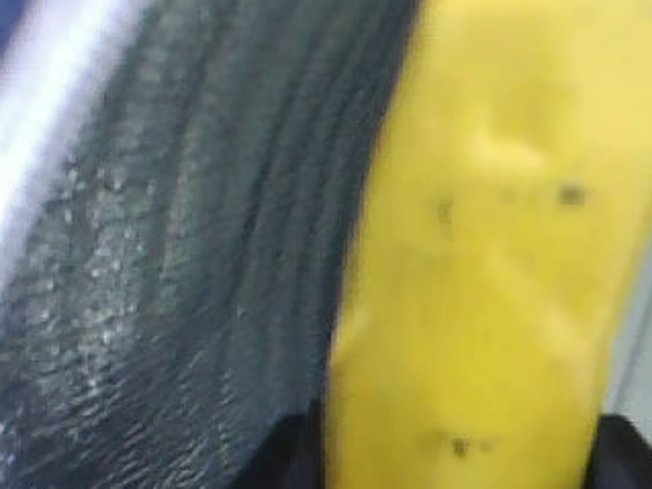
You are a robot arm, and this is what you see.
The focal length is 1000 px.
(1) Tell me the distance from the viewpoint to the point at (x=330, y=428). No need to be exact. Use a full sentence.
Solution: Along the camera's viewing axis, the point at (x=330, y=428) is 9 centimeters out.
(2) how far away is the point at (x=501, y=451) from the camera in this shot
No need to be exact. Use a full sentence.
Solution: Measured from the camera, the point at (x=501, y=451) is 9 centimeters away.
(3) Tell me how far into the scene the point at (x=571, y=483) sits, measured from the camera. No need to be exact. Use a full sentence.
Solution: In this image, the depth of the point at (x=571, y=483) is roughly 9 centimeters.
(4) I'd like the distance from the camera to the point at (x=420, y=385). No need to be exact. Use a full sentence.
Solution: From the viewpoint of this photo, the point at (x=420, y=385) is 9 centimeters away.
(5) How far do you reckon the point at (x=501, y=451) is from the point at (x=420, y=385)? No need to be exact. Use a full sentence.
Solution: The point at (x=501, y=451) and the point at (x=420, y=385) are 1 centimeter apart.
